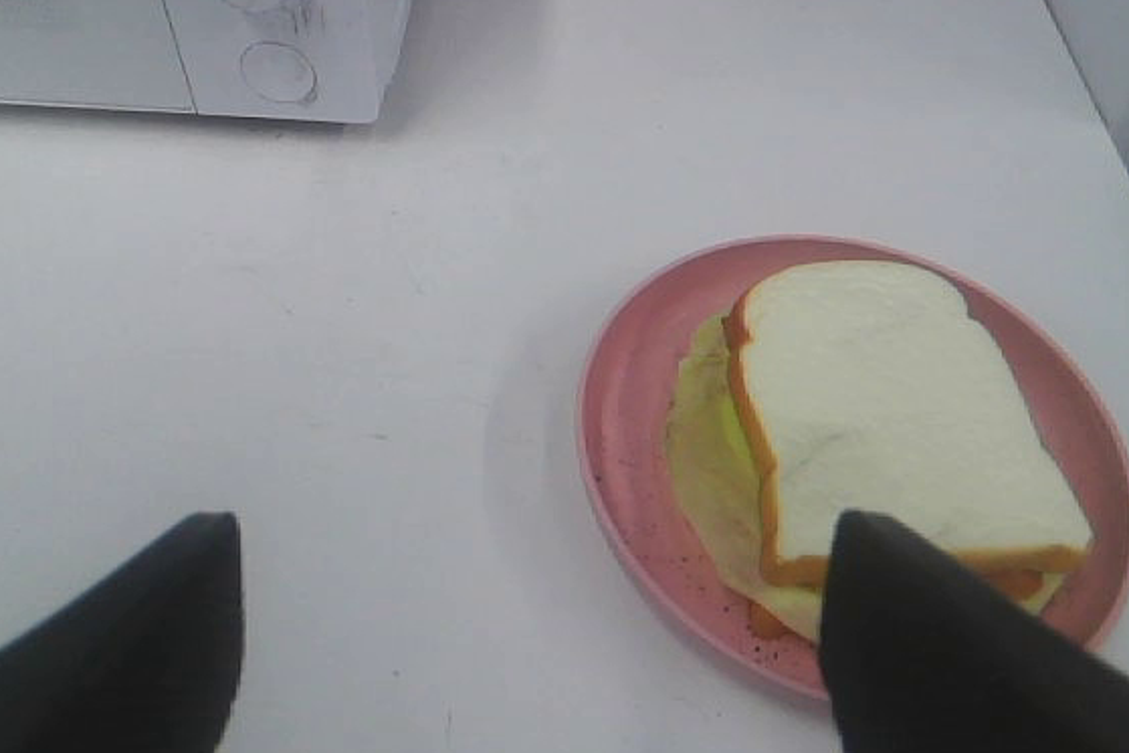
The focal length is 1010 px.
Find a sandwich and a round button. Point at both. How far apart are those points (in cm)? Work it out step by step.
Sandwich: at (849, 386), depth ≈ 37.7 cm
Round button: at (279, 73), depth ≈ 49.4 cm
Difference across the image ≈ 28.2 cm
Depth difference = 49.4 − 37.7 = 11.7 cm
Straight-line distance = √(difference across the image² + depth difference²) = √(28.2² + 11.7²) = 30.5 cm
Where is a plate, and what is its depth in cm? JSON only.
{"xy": [625, 396], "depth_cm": 41.9}
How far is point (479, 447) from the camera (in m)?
0.416
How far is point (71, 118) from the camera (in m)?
0.537
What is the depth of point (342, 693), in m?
0.352
